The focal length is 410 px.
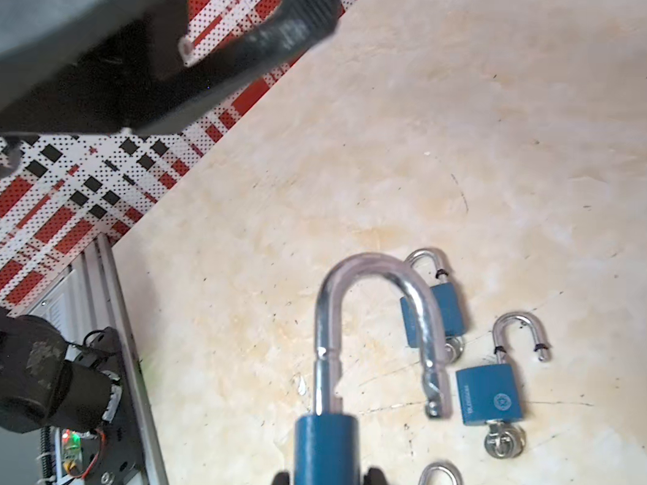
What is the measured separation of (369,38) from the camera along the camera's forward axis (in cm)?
58.1

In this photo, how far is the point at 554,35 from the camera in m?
0.421

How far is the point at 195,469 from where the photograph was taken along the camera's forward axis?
0.368m

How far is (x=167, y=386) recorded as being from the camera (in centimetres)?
43.8

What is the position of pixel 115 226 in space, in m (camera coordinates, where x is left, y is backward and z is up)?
(0.353, -0.699, 0.024)

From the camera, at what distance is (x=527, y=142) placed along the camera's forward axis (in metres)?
0.373

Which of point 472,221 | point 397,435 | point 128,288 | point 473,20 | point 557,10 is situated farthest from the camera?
point 128,288

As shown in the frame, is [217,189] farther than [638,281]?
Yes

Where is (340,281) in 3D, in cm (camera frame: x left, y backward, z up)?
(-0.4, -9.6, -0.9)

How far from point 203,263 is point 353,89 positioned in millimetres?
283

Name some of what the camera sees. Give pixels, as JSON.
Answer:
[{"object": "shackle", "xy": [379, 262]}]

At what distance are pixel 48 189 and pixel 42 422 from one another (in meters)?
0.371

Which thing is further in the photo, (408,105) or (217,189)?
(217,189)

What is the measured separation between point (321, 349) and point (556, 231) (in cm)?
29.5

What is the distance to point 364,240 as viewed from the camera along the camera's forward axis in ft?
1.336

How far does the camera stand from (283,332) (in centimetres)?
39.9

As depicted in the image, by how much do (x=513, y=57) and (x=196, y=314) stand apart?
16.85 inches

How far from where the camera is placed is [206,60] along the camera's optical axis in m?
0.116
